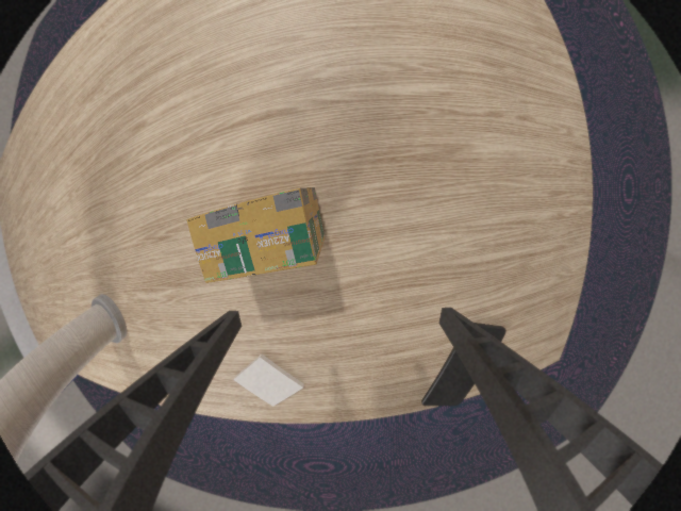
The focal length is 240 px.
Operator: What's the sideways correction so the jaws line up with the phone at (455, 376)?
Robot: Right: 6.5 in.
Operator: How much should the hand move in the plane perpendicular to the gripper's axis to point right at the box at (259, 235)?
Robot: Left: 2.1 in, up: 0.9 in.
Operator: I want to touch the tile at (268, 380). How should I move, in my own frame?
Robot: Left: 3.8 in, down: 7.6 in, forward: 5.5 in.
Operator: How far must the jaws travel forward to reach the level of pixel (332, 129)?
Robot: 5.8 in.
Operator: Distance and direction, both horizontal and vertical, from the gripper's aim to pixel (192, 80)?
Robot: Left: 6.6 in, up: 7.5 in.
